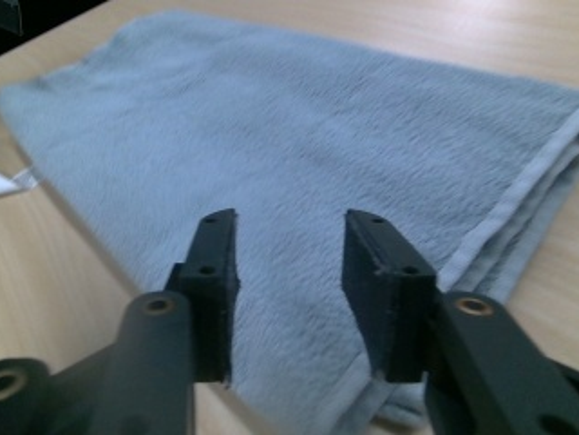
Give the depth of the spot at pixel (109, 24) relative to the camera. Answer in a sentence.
Seen from the camera, the spot at pixel (109, 24) lies at a depth of 0.472 meters.

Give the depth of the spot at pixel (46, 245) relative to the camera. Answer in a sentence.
Seen from the camera, the spot at pixel (46, 245) lies at a depth of 0.234 meters.

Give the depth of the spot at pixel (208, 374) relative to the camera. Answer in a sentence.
Seen from the camera, the spot at pixel (208, 374) lies at a depth of 0.077 meters.

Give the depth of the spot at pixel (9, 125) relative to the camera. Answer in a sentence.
Seen from the camera, the spot at pixel (9, 125) lies at a depth of 0.299 meters.

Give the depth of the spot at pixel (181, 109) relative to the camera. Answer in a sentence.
Seen from the camera, the spot at pixel (181, 109) lies at a depth of 0.270 meters.

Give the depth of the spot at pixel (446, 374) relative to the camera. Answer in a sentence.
Seen from the camera, the spot at pixel (446, 374) lies at a depth of 0.067 meters.

